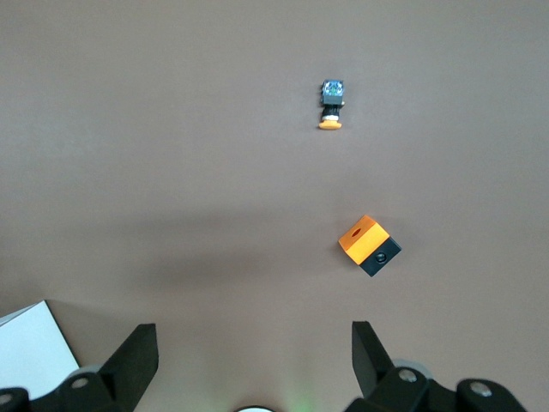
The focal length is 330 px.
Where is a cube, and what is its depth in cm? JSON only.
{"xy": [369, 245], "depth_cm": 55.2}
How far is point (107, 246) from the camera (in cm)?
63.5
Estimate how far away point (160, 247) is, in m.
0.63
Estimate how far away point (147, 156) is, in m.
0.61
